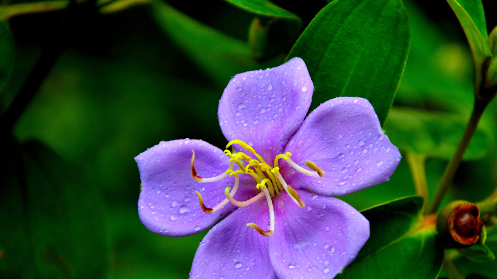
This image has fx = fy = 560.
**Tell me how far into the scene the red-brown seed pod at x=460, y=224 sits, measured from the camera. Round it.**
14 cm

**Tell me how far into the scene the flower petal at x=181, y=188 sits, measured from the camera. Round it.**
14 cm

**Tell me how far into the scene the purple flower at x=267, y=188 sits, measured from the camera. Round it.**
15 cm

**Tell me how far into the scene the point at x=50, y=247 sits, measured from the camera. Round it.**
17 cm

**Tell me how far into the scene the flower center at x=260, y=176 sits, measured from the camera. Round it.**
15 cm

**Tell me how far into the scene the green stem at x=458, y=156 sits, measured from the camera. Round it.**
16 cm

